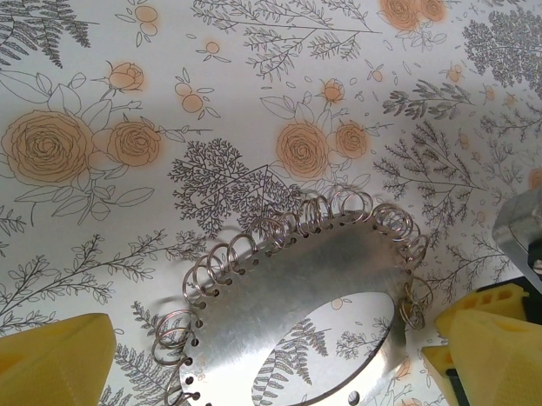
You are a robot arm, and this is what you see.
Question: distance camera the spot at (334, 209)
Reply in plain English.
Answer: Roughly 23.2 centimetres from the viewpoint.

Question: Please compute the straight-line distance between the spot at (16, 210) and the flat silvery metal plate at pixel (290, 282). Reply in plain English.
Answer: Best guess: 15.0 centimetres.

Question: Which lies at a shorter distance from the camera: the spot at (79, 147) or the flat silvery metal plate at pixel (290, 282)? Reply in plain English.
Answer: Closer: the spot at (79, 147)

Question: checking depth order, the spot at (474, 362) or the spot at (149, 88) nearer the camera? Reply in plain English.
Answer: Going with the spot at (474, 362).

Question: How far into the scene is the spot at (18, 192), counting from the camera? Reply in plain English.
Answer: 16.7 centimetres.

